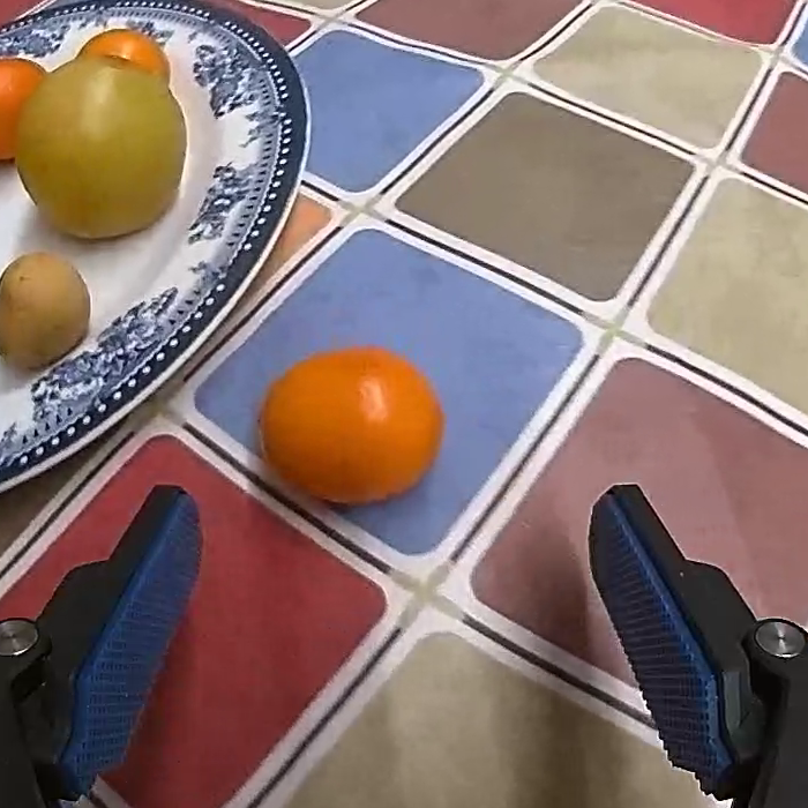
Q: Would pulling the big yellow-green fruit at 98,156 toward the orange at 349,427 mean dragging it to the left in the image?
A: no
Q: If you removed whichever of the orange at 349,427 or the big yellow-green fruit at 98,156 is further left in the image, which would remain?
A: the orange
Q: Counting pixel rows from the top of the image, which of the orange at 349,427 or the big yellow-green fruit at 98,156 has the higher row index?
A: the orange
